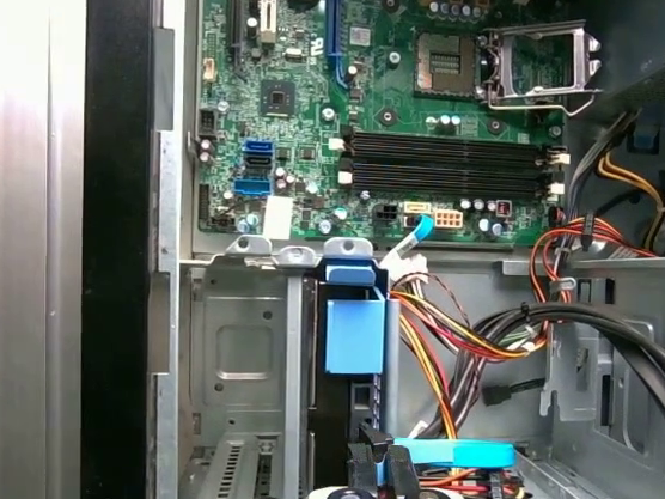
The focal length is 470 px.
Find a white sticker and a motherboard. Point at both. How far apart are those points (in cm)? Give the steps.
White sticker: pixel (278, 214), depth ~ 24.5 cm
Motherboard: pixel (347, 122), depth ~ 30.8 cm
Difference in the image plane ~ 7.8 cm
Depth difference = 30.8 - 24.5 = 6.3 cm
Straight-line distance = sqrt(difference in the image plane**2 + depth difference**2) = sqrt(7.8**2 + 6.3**2) = 10.0 cm
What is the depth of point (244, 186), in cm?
29.6
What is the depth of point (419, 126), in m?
0.31
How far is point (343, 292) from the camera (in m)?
0.17
